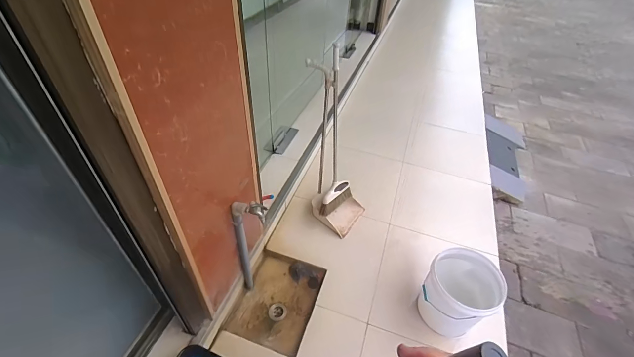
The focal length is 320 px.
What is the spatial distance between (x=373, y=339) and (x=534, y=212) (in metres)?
1.39

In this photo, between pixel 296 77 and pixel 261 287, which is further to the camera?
pixel 296 77

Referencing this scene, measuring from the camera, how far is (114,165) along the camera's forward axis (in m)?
0.65

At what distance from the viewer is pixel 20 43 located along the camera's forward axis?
1.504ft

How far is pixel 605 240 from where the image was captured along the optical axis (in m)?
1.87

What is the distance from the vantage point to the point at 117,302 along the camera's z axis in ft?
6.17

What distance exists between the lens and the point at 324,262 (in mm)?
1654

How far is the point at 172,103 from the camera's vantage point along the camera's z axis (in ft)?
2.34

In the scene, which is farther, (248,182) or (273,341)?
(273,341)

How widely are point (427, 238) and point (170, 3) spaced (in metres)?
1.51

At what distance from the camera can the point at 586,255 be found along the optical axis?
5.852 ft

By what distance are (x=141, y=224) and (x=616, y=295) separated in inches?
85.23

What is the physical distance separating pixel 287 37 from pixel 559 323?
7.776 ft

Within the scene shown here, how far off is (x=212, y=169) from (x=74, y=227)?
137.4 cm

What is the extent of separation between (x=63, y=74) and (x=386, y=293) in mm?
1490

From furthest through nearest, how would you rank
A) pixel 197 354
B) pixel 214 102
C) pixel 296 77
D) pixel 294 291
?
pixel 296 77 > pixel 294 291 > pixel 197 354 > pixel 214 102

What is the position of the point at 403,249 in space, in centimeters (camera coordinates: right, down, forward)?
(45.5, 37.2, 165.9)

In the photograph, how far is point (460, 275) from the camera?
133.0 cm

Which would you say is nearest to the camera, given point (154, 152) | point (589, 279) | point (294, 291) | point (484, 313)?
point (154, 152)

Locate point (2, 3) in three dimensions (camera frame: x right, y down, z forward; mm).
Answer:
(-417, -232, 419)

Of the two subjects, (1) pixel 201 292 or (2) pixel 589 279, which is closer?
(1) pixel 201 292

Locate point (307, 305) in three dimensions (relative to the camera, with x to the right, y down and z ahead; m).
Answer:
(-0.045, 0.596, 1.484)

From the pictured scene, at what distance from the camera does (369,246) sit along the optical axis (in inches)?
65.75
